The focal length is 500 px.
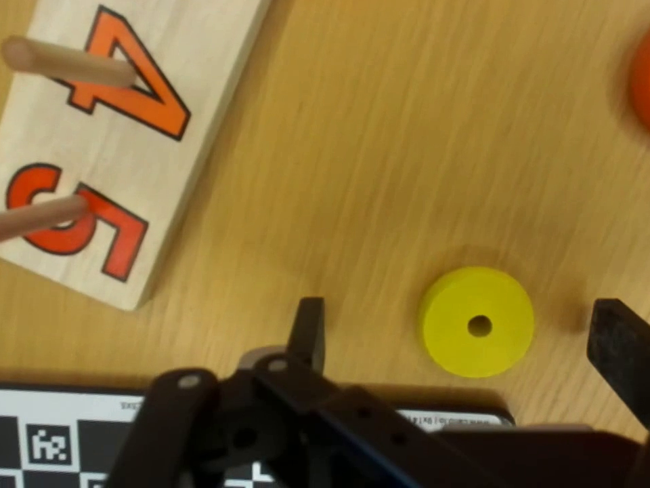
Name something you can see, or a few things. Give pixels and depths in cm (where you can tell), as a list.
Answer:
- yellow ring [475,355]
- wooden peg board [166,156]: 14.7 cm

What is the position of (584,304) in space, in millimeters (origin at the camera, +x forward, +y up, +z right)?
(161, -20, 88)

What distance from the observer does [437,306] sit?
0.506ft

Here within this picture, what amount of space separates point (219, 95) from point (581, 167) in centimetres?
11.1

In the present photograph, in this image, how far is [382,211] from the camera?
158 millimetres

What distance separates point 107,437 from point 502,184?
15.7cm

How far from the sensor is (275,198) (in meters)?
0.159

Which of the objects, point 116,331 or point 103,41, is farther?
point 116,331

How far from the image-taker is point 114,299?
15.9cm

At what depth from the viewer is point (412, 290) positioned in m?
0.164

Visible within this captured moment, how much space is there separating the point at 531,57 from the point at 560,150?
29mm

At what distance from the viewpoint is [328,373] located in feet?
0.570

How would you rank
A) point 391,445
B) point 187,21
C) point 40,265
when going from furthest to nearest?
point 40,265 → point 187,21 → point 391,445

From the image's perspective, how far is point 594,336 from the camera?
151 mm

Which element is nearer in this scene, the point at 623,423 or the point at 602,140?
the point at 602,140

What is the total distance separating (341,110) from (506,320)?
0.275 feet

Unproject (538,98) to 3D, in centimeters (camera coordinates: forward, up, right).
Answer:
(14.6, 4.4, 6.5)

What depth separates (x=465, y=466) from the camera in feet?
0.241
